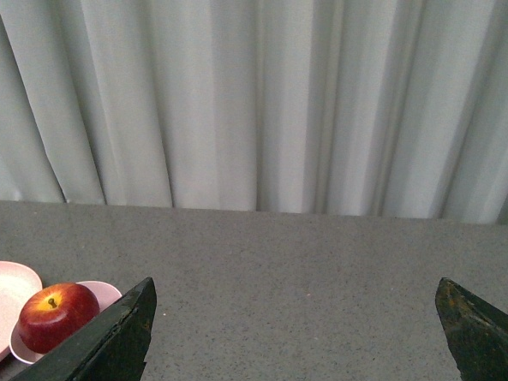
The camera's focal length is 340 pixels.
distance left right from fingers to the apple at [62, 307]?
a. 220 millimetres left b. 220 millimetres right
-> a
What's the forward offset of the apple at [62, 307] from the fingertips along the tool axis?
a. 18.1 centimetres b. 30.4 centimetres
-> a
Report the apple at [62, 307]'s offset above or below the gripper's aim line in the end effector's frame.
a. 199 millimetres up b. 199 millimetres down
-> b
